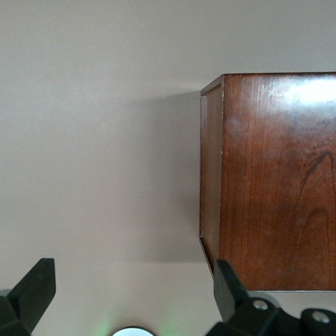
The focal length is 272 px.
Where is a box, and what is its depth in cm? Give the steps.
Pixel: (290, 182)
Edge pixels: (286, 73), (286, 290)
Size in the image = 290 − 73 = 217 px
Physical size ≈ 33.6 cm
Distance = focal length × physical size / size in the image = 272 × 33.6 / 217 = 42.1 cm
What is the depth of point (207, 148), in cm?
52.0
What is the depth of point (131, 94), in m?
0.59
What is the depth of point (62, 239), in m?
0.66
